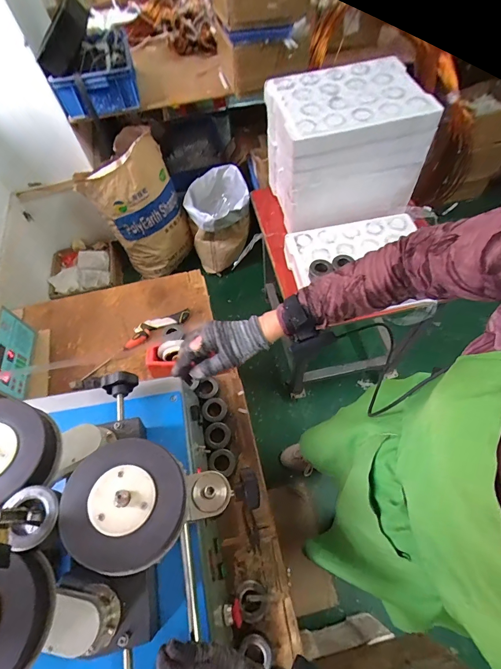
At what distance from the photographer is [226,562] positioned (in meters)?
0.696

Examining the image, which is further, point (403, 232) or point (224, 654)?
point (403, 232)

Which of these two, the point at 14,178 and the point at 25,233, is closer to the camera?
the point at 14,178

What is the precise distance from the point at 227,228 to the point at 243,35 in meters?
0.739

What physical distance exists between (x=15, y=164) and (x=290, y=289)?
1.287 metres

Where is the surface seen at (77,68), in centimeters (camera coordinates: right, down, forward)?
(-61.5, -94.5, 120.3)

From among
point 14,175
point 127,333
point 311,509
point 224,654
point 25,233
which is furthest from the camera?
point 25,233

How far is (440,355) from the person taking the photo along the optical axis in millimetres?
1562

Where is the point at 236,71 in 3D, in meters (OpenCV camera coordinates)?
(-0.056, -1.058, 1.361)

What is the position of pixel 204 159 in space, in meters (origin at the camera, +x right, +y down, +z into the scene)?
(-0.277, -1.062, 2.059)

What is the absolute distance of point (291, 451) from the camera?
4.406 ft

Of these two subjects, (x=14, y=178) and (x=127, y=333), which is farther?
(x=14, y=178)

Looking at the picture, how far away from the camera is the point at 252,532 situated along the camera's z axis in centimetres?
71.0

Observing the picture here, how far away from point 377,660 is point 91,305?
3.786 ft

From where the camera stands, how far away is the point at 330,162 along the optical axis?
86.1 cm

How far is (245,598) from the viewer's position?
2.047ft

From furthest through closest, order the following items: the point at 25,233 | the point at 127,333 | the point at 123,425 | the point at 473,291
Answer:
the point at 25,233, the point at 127,333, the point at 123,425, the point at 473,291

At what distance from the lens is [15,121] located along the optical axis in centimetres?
128.8

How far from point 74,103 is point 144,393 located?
1254mm

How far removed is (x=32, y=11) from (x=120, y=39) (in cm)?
32.1

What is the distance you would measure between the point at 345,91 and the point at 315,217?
1.049 feet

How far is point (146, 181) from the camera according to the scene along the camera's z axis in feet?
4.836

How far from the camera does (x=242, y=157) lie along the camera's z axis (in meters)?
1.759
